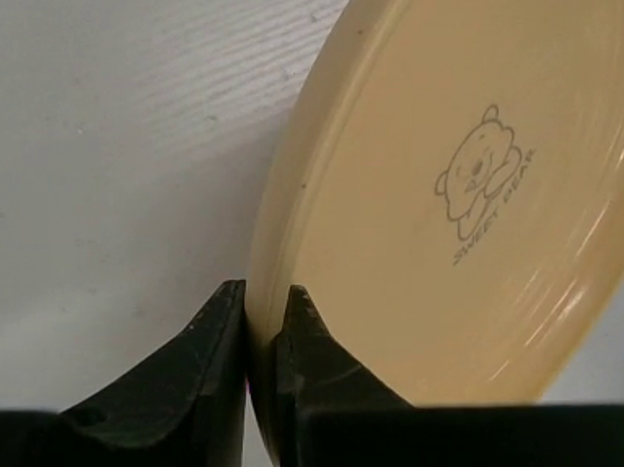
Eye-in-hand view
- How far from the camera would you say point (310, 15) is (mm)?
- About 251 mm.
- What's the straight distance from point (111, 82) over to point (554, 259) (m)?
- About 0.177 m.
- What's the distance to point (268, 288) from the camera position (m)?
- About 0.111 m.
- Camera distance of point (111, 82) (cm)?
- About 23.8 cm.
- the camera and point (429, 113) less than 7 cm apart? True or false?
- False.
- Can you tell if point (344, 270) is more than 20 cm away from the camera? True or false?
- False.
